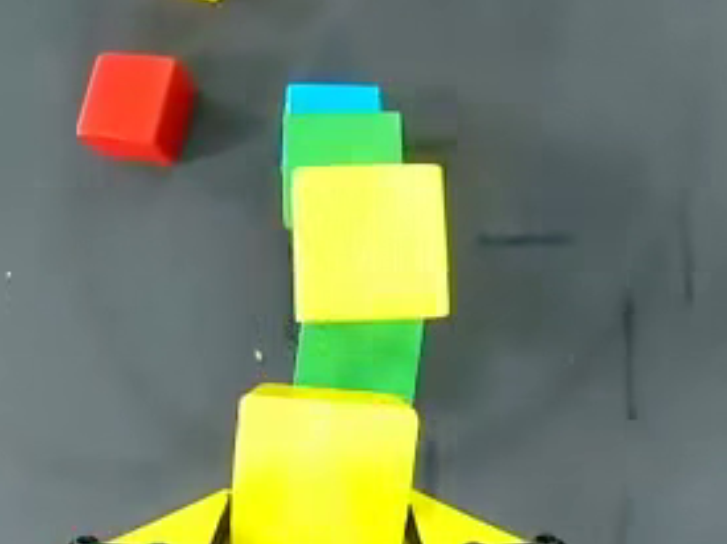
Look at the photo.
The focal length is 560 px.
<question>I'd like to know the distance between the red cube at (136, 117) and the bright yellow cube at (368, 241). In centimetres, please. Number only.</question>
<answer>10.5</answer>
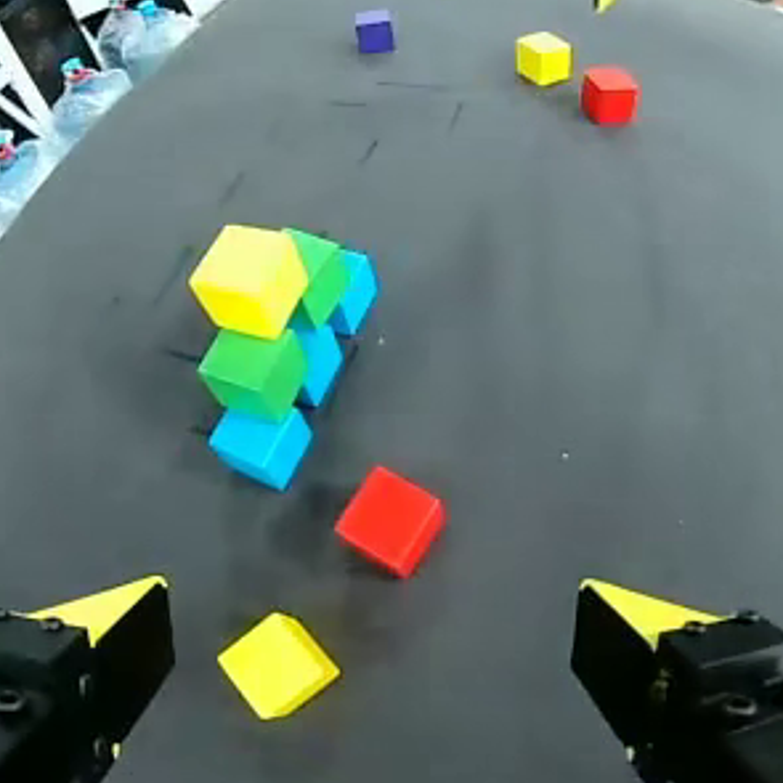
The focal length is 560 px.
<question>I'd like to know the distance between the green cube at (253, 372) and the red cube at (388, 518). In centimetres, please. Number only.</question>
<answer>7.6</answer>
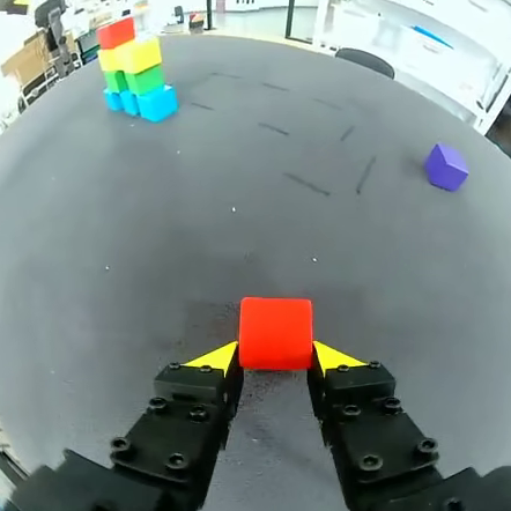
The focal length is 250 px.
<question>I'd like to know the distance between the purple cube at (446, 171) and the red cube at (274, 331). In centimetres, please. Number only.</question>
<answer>19.2</answer>
